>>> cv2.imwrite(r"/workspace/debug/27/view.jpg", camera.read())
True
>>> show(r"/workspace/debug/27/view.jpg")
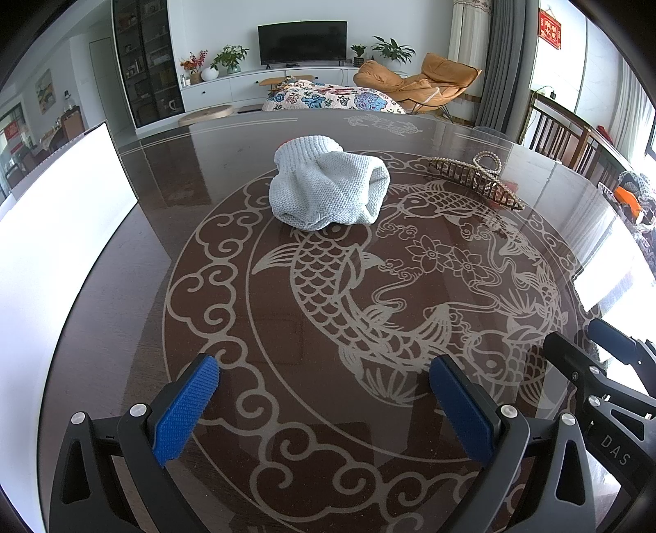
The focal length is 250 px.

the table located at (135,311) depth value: 13.2 cm
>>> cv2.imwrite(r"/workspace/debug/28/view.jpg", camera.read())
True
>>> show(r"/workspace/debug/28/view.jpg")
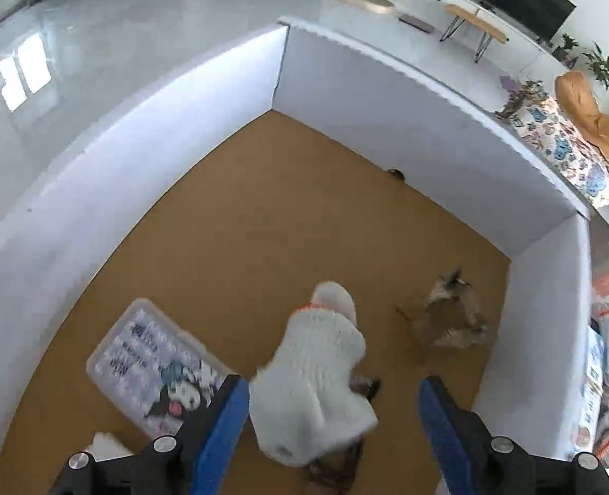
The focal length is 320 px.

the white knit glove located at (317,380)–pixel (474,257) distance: 19.4 cm
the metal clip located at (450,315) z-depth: 16.8 cm
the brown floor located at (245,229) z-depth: 23.2 cm
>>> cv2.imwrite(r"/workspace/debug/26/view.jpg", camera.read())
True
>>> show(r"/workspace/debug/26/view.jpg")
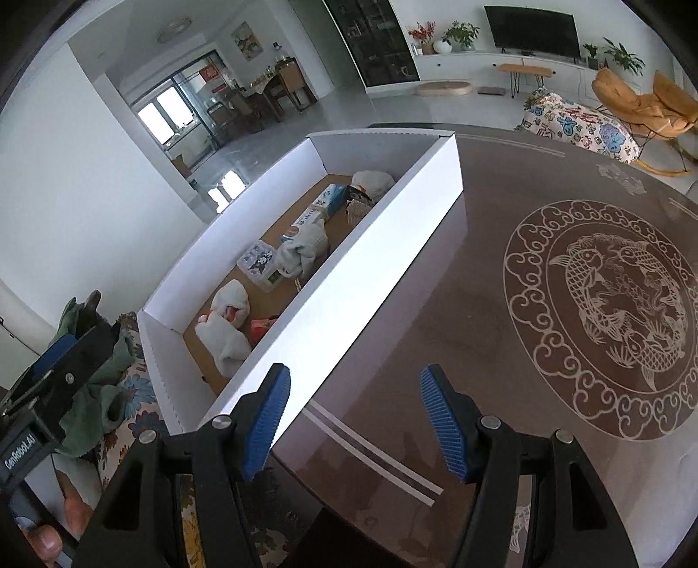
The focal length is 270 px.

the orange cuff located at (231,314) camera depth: 34.4 cm
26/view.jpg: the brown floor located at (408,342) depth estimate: 27.6 cm
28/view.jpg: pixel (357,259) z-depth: 23.5 cm
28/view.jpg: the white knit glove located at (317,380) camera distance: 14.3 cm
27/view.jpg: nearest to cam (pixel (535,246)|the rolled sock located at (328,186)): the rolled sock located at (328,186)
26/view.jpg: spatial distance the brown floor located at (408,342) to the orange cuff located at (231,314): 23.7 cm
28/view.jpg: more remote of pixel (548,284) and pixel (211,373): pixel (548,284)
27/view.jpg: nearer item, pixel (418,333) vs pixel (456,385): pixel (456,385)
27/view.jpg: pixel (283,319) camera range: 13.0 cm
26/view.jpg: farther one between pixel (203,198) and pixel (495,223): pixel (203,198)
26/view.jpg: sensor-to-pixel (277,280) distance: 38.9 cm
